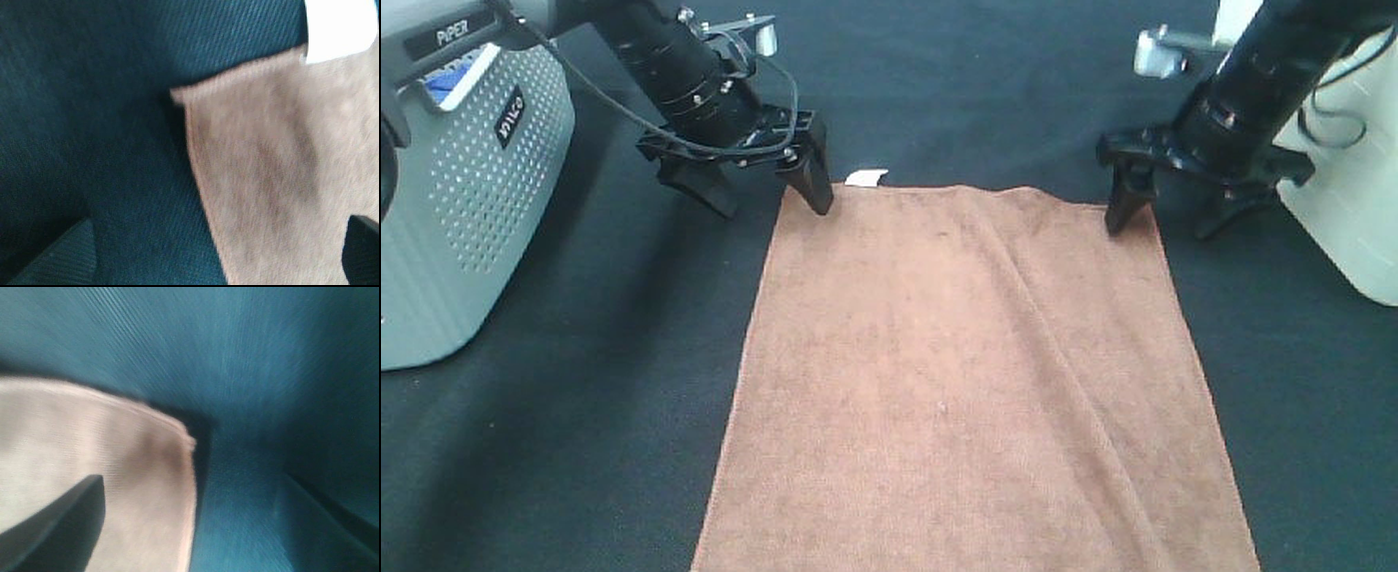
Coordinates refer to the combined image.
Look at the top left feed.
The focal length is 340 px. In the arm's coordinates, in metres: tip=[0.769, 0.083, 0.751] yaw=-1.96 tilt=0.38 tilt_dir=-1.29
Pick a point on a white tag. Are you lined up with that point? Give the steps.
White tag: pixel (340, 28)
Going straight down, the gripper lands at: (203, 221)
Error right in the image ≈ 0.058 m
Error up in the image ≈ 0.080 m
Image right, in the arm's axes = (cos(yaw), sin(yaw)) = (cos(-1.96), sin(-1.96)) = (-0.379, -0.925)
Image up, in the arm's axes = (-sin(yaw), cos(yaw)) = (0.925, -0.379)
Move = error right × image right + error up × image up = 0.058 × (-0.379, -0.925) + 0.080 × (0.925, -0.379) = (0.052, -0.084) m
Target = tip + move = (0.769, 0.083) + (0.052, -0.084) = (0.821, -0.001) m
Distance to move = √(0.052² + (-0.084)²) = 0.099 m
Lined up (within 0.02 m)? 0.099 ≥ 0.02, so no
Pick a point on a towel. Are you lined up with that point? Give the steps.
Towel: pixel (276, 167)
Going straight down, the gripper lands at: (203, 221)
Error right in the image ≈ 0.032 m
Error up in the image ≈ 0.022 m
Image right, in the arm's axes = (cos(yaw), sin(yaw)) = (cos(-1.96), sin(-1.96)) = (-0.379, -0.925)
Image up, in the arm's axes = (-sin(yaw), cos(yaw)) = (0.925, -0.379)
Move = error right × image right + error up × image up = 0.032 × (-0.379, -0.925) + 0.022 × (0.925, -0.379) = (0.008, -0.038) m
Target = tip + move = (0.769, 0.083) + (0.008, -0.038) = (0.777, 0.045) m
Distance to move = √(0.008² + (-0.038)²) = 0.039 m
Lined up (within 0.02 m)? 0.039 ≥ 0.02, so no
